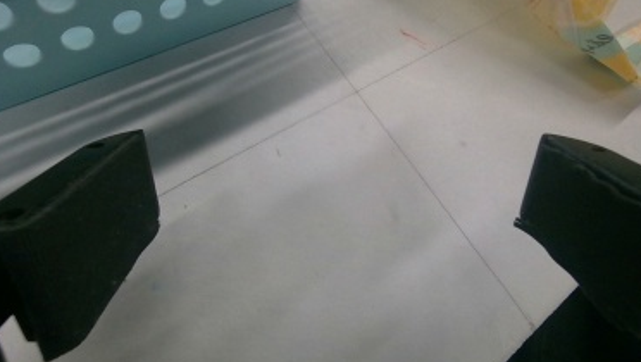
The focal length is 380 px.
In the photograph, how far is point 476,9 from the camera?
18.4cm

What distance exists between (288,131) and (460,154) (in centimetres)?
7.0

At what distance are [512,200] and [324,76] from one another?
0.295 ft

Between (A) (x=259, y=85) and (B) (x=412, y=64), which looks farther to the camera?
(B) (x=412, y=64)

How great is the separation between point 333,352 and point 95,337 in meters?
0.069

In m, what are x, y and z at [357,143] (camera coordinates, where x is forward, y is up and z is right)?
(0.144, 0.014, 0.014)

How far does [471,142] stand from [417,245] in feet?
0.172

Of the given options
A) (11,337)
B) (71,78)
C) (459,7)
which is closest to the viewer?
(11,337)

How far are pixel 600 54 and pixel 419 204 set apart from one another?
12.8 cm

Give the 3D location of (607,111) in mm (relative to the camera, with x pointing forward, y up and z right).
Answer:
(180, 33, 137)

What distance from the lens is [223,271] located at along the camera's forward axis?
4.59 inches

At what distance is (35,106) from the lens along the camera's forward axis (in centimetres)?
12.1

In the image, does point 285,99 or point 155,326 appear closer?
point 155,326

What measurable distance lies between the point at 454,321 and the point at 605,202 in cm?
7.5

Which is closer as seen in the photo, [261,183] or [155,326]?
[155,326]

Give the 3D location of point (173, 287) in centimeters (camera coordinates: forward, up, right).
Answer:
(11.2, -3.2, -4.5)

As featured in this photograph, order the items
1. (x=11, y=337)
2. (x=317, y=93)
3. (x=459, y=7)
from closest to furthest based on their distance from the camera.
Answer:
1. (x=11, y=337)
2. (x=317, y=93)
3. (x=459, y=7)

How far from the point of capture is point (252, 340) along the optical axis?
0.366ft

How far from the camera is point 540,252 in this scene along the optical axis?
14.4 centimetres

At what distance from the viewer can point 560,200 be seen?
0.077 metres

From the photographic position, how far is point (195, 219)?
120mm

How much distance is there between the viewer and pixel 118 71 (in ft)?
0.430

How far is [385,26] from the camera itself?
0.167 metres
